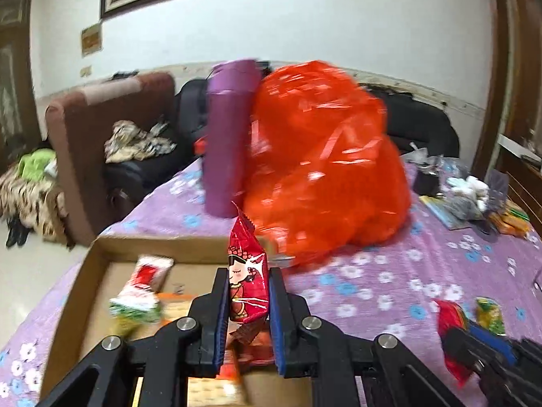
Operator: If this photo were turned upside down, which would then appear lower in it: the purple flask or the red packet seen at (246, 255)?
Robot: the purple flask
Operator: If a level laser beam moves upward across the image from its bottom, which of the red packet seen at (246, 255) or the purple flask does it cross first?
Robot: the red packet
